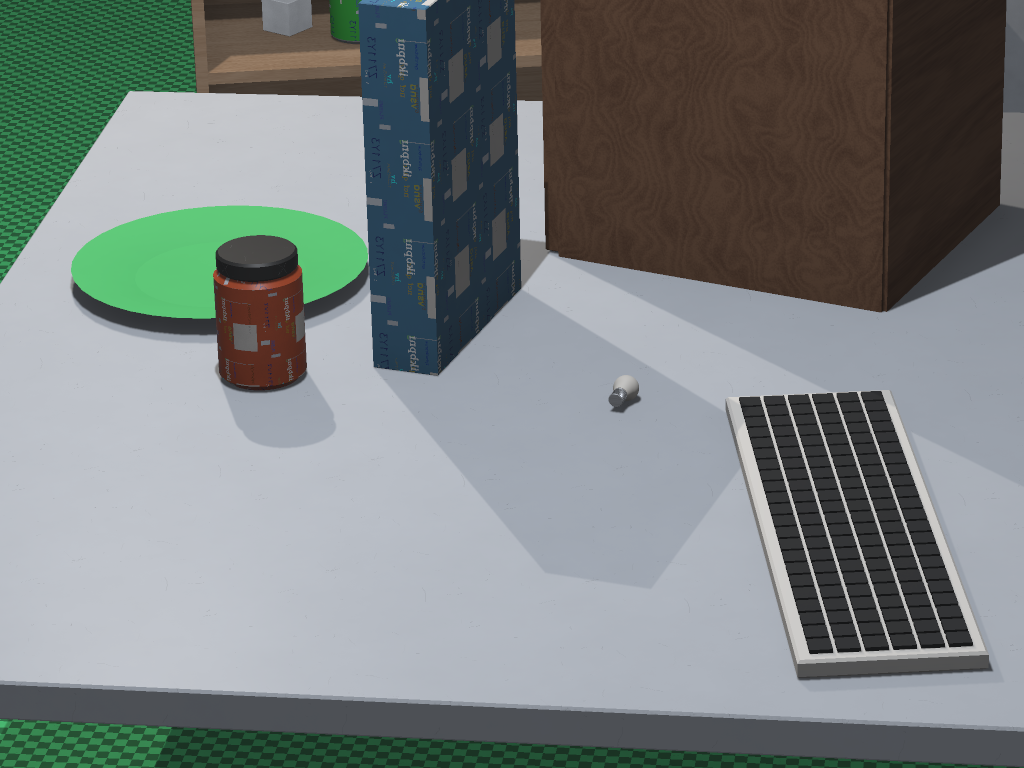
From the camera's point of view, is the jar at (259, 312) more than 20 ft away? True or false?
false

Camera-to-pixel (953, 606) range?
8.4 ft

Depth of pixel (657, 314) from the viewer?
10.1 ft

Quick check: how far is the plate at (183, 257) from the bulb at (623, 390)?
1.6 ft

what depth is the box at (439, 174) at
9.6 ft

